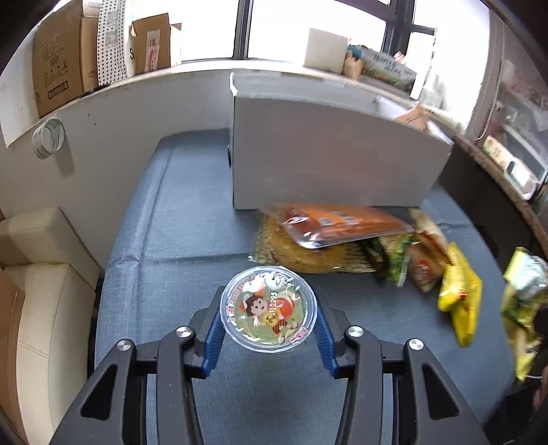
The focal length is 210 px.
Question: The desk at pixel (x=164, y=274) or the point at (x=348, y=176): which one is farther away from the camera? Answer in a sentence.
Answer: Comparing the desk at pixel (x=164, y=274) with the point at (x=348, y=176), the object at greater depth is the point at (x=348, y=176).

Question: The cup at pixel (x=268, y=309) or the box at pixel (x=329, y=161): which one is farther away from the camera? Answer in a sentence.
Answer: Comparing the cup at pixel (x=268, y=309) with the box at pixel (x=329, y=161), the object at greater depth is the box.

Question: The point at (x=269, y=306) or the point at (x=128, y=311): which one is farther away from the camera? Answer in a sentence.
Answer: Comparing the point at (x=269, y=306) with the point at (x=128, y=311), the object at greater depth is the point at (x=128, y=311).

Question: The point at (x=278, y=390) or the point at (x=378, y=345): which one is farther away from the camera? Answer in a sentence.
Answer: Comparing the point at (x=278, y=390) with the point at (x=378, y=345), the object at greater depth is the point at (x=278, y=390).

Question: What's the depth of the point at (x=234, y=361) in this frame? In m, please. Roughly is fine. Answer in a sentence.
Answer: The range from the camera to the point at (x=234, y=361) is 0.12 m.

